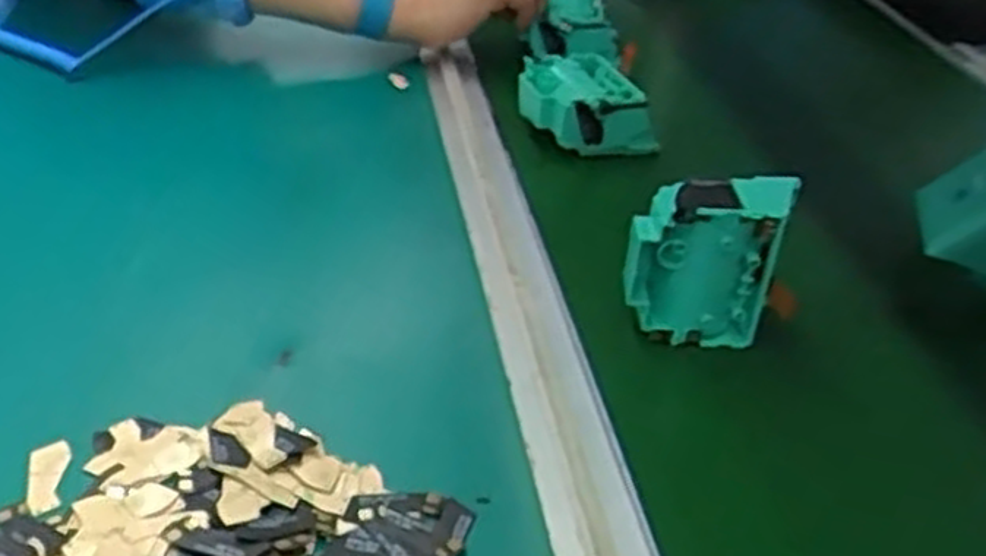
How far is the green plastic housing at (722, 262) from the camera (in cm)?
48.8
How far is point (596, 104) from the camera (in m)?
0.649
